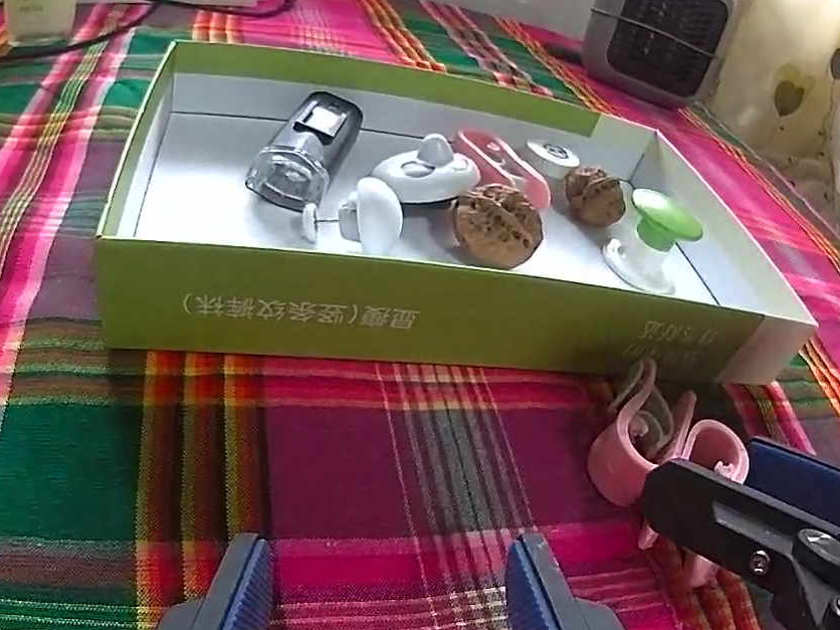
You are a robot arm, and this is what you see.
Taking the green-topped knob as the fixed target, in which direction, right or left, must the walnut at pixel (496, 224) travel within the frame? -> right
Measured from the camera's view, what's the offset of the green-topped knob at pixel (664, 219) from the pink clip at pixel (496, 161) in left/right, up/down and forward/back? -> 6.1 centimetres to the right, 3.1 centimetres down, 2.9 centimetres back
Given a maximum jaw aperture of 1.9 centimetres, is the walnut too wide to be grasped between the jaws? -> yes
